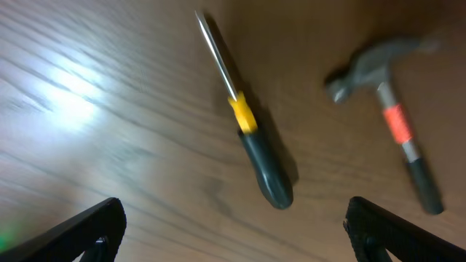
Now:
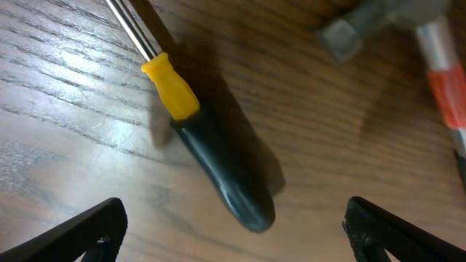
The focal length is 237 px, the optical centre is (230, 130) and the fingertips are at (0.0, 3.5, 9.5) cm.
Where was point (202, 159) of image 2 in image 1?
[254, 156]
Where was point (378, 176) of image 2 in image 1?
[359, 175]
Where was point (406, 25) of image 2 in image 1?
[369, 87]
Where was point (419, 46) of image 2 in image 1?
[377, 99]
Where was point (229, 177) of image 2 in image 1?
[270, 169]
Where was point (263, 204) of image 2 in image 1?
[288, 189]
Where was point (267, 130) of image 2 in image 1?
[291, 141]
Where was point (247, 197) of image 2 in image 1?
[280, 182]
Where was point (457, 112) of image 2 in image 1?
[400, 134]
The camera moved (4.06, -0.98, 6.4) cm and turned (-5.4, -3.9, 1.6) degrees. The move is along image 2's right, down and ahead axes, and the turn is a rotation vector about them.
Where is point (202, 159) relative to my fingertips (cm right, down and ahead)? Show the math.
In image 1: (254, 156)
Lens distortion: small
With the camera's turn undone = (254, 156) rotated by (5.4, 3.9, -1.6) degrees = (271, 133)
Shift in x = 271 - 202 = 69 px
Pixels from centre = 271 - 230 = 41 px
Depth = (focal length * move right - pixels from centre * move ahead) / shift = (237 * 4.06 - 41 * 6.4) / 69 = (962.22 - 262.4) / 69 = 699.82 / 69 = 10.1 cm
Right of the camera = (x - centre x) * depth / focal length = (202 - 230) * 10.1 / 237 = -1.2 cm
Down from the camera = (y - centre y) * depth / focal length = (159 - 130) * 10.1 / 237 = 1.2 cm
Offset = (right, down, depth) - fingertips = (-1.2, 1.2, 10.1) - (0.0, 3.5, 9.5) = (-1.2, -2.3, 0.6) cm
Between the fingers? maybe
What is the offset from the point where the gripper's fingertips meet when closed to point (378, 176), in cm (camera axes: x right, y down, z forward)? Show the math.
In image 1: (359, 175)
Lens distortion: small
With the camera's turn undone = (359, 175) rotated by (5.4, 3.9, -1.6) degrees = (380, 150)
Shift in y = 150 - 176 = -26 px
Pixels from centre = 150 - 130 = 20 px
Depth = (focal length * move down - pixels from centre * move ahead) / shift = (237 * (-0.98) - 20 * 6.4) / (-26) = (-232.26 - 128) / (-26) = -360.26 / (-26) = 13.9 cm
Right of the camera = (x - centre x) * depth / focal length = (378 - 230) * 13.9 / 237 = 8.7 cm
Down from the camera = (y - centre y) * depth / focal length = (176 - 130) * 13.9 / 237 = 2.7 cm
Offset = (right, down, depth) - fingertips = (8.7, 2.7, 13.9) - (0.0, 3.5, 9.5) = (8.7, -0.8, 4.4) cm
Between the fingers? no
